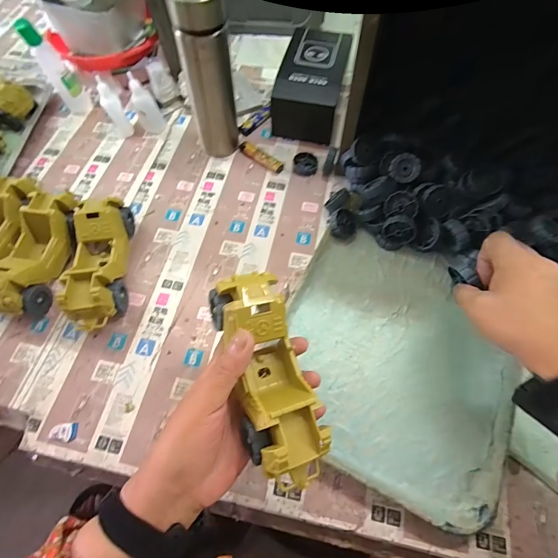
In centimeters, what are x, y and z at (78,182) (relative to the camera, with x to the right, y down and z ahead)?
(-31.0, -14.9, 52.7)

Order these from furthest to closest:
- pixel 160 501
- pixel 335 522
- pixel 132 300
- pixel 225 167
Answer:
pixel 225 167 → pixel 132 300 → pixel 335 522 → pixel 160 501

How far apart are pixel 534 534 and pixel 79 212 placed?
0.589 meters

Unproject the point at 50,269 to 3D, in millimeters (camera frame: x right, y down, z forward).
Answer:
(-286, -12, 427)

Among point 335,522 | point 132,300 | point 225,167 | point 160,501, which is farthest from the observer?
point 225,167

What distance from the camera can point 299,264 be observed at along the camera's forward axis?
1.483ft

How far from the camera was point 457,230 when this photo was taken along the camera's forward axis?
1.322 ft

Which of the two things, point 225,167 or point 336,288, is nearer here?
point 336,288

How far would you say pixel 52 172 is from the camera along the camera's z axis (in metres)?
0.545

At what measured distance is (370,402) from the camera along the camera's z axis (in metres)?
0.364

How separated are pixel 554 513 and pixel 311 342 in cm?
27.7

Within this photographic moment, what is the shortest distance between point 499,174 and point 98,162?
579 mm

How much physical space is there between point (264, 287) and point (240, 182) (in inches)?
10.74

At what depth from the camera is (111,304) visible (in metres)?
0.387

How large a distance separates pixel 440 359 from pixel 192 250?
33.9 cm

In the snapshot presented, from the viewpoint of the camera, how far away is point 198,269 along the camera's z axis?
0.452 metres

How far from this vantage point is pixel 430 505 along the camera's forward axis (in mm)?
321

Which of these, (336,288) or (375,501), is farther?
(336,288)

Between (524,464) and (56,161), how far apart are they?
748 millimetres

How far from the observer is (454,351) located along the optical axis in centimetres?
39.3

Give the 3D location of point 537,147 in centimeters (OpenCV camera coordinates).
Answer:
(35.4, -18.0, 46.6)

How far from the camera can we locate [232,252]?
464 millimetres
